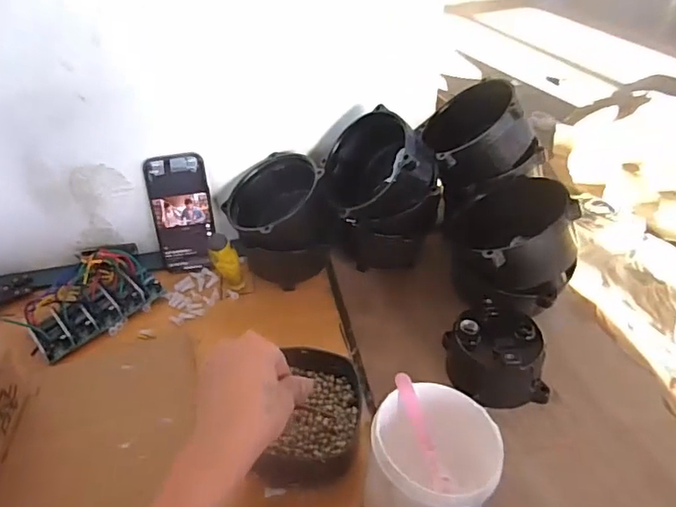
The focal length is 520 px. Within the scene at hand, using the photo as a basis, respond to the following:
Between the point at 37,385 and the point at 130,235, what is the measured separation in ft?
0.78

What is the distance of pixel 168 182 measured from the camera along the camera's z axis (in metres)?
0.66

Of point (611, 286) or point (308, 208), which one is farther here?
point (611, 286)

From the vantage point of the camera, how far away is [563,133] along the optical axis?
1721 mm

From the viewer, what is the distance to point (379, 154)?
27.42 inches

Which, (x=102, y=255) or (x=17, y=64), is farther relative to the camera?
(x=102, y=255)

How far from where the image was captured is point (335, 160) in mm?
654

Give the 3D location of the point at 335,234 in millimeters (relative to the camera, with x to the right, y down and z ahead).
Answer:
(-6, -26, 646)

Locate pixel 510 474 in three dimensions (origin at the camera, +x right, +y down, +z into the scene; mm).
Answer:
(153, 198, 505)

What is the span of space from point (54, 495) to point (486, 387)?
43.0 centimetres

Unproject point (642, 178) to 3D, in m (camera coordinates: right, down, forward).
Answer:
(0.821, -0.213, 1.501)

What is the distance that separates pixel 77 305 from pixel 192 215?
0.18 m

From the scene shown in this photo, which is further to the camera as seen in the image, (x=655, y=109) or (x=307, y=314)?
(x=655, y=109)

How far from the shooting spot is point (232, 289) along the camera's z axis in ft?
2.22

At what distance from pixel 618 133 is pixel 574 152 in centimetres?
12.8

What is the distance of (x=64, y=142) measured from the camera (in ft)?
2.02

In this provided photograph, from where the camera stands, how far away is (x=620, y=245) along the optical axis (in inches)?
56.75

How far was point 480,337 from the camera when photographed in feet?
1.80

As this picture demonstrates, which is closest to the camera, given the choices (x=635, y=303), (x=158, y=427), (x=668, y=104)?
(x=158, y=427)

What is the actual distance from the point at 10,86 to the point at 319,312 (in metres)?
0.46

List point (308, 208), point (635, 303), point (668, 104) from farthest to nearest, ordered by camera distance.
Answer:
point (668, 104)
point (635, 303)
point (308, 208)

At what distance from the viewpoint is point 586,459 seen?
20.27 inches

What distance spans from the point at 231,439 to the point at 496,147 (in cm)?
43.8
